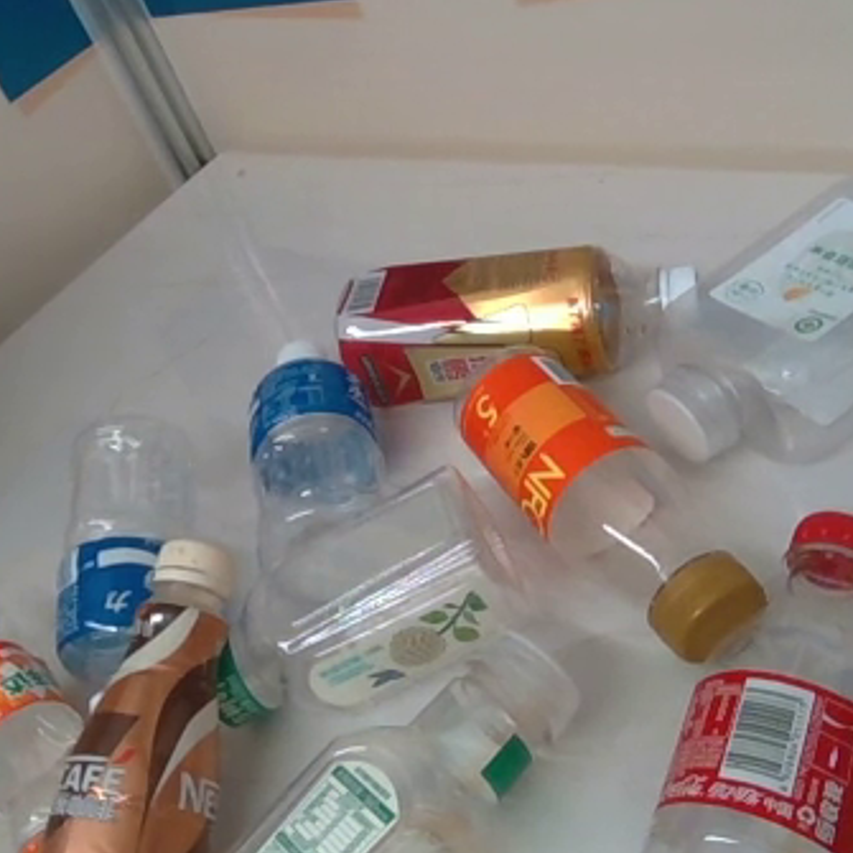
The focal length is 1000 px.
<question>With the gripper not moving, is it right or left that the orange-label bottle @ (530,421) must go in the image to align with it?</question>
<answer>left</answer>
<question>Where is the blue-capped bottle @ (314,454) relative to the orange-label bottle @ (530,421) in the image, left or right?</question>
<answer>left</answer>
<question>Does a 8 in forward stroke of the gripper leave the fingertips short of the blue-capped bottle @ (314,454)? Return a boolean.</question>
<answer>true</answer>
